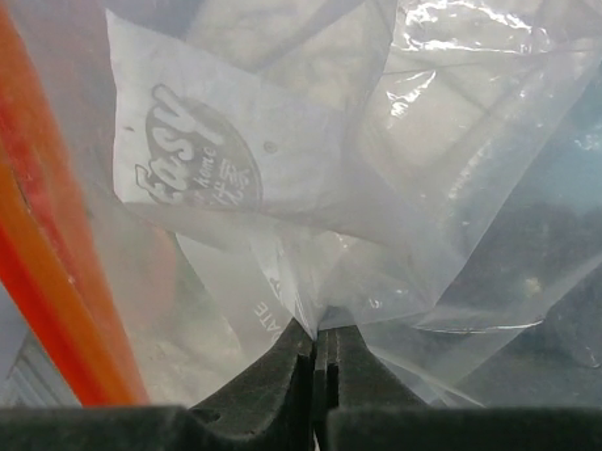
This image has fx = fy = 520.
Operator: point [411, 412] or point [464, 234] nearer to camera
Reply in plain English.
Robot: Closer: point [411, 412]
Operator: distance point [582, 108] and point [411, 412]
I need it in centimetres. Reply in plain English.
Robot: Best guess: 42.7 cm.
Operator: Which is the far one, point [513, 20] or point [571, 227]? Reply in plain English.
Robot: Point [513, 20].
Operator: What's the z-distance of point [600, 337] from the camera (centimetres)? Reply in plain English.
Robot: Estimated at 34.0 cm.
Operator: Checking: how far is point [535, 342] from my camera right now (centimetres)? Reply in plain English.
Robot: Its depth is about 35.5 cm.
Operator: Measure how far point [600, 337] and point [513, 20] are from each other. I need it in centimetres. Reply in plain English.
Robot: About 27.2 cm.
